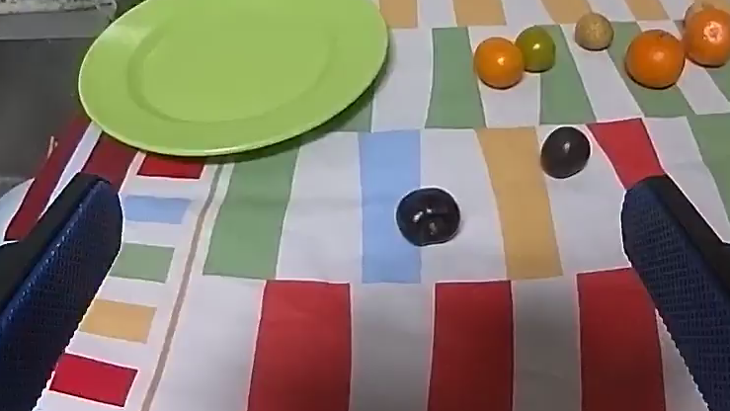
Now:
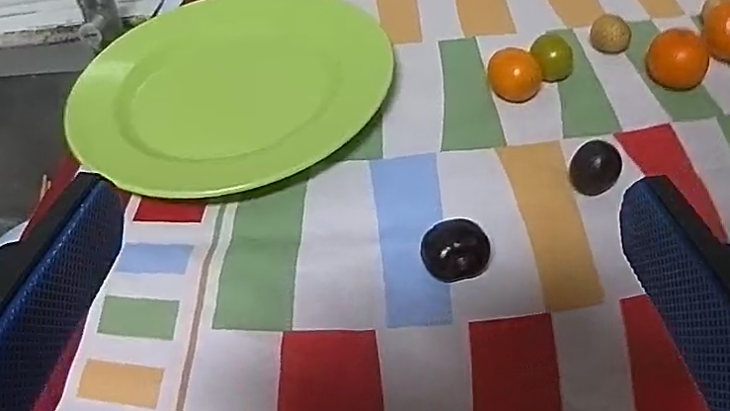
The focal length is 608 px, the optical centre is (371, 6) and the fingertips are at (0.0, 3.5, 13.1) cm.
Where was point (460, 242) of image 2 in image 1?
[432, 208]
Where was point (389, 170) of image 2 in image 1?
[376, 142]
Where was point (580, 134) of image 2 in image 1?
[554, 121]
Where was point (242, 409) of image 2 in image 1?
[223, 347]
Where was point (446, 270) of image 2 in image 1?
[419, 234]
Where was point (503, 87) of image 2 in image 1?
[488, 73]
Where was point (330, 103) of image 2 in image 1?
[325, 78]
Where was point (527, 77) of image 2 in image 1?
[511, 66]
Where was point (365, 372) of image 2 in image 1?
[337, 321]
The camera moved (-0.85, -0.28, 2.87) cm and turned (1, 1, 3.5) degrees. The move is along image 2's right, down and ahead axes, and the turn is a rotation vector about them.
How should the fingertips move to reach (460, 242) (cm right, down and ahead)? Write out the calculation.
Match in image 1: (432, 208)
Lens distortion: too large to triangulate
Estimated depth ≈ 24.8 cm
Right of the camera ≈ 3.9 cm
Down from the camera ≈ 10.2 cm
Offset = (right, down, depth) - fingertips = (3.9, 10.2, 24.8) - (0.0, 3.5, 13.1) = (3.9, 6.7, 11.7) cm
If I closed now, would that point be between the fingertips? no
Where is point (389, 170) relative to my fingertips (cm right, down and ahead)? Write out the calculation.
Match in image 1: (376, 142)
Lens distortion: too large to triangulate
Estimated depth ≈ 32.1 cm
Right of the camera = (x - centre x) × depth / focal length = (389 - 371) × 32.1 / 608 = 1.0 cm
Down from the camera = (y - centre y) × depth / focal length = (170 - 6) × 32.1 / 608 = 8.7 cm
Offset = (right, down, depth) - fingertips = (1.0, 8.7, 32.1) - (0.0, 3.5, 13.1) = (1.0, 5.2, 19.0) cm
If I closed now, would that point be between the fingertips? no
